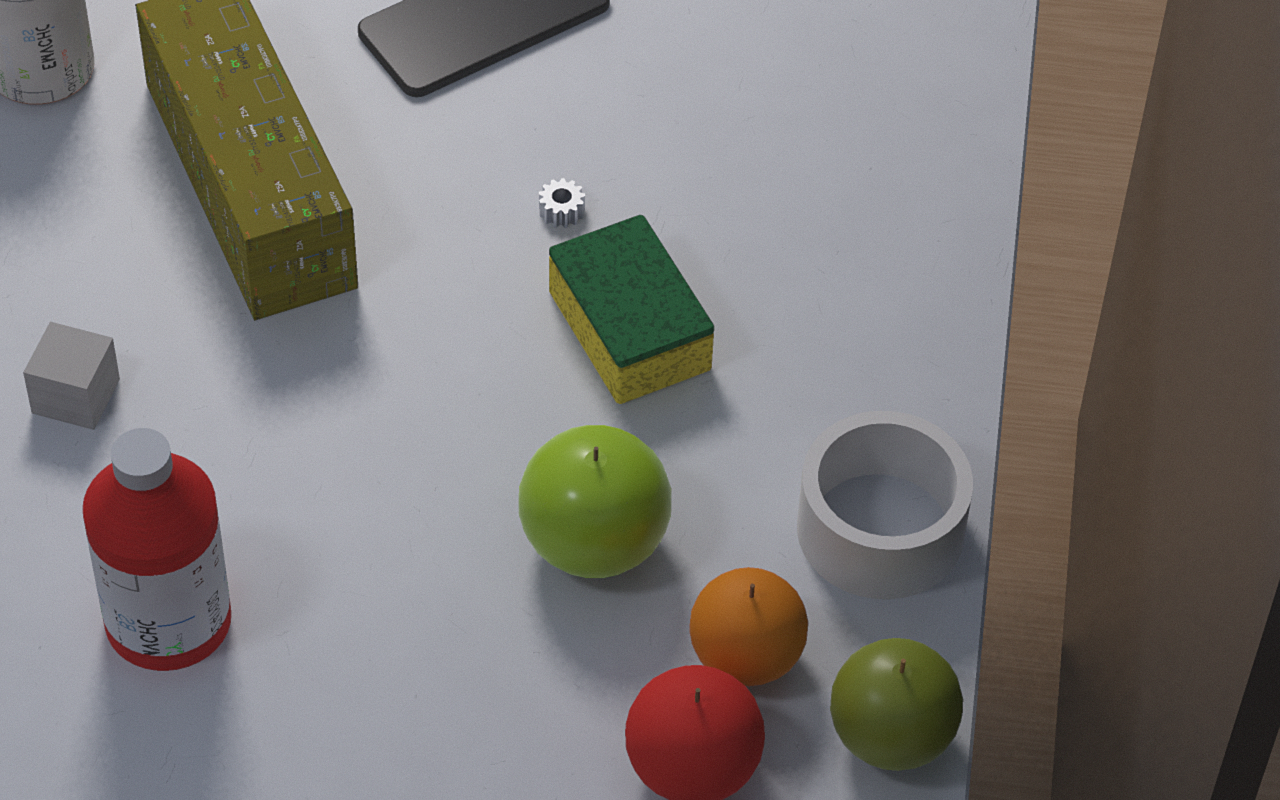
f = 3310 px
Depth of the box at 249,152 from the viewer?
[a] 3.48 meters
[b] 1.90 meters
[b] 1.90 meters
The bottle at 157,554 is how far from the camera?
[a] 0.16 meters
[b] 1.69 meters
[c] 0.35 meters
[d] 0.77 meters
[b] 1.69 meters
please estimate depth for the spot at 419,25
[a] 2.05 meters
[b] 1.19 meters
[a] 2.05 meters
camera to the sponge at 631,308 distance pls
[a] 1.88 meters
[b] 8.92 meters
[c] 4.09 meters
[a] 1.88 meters
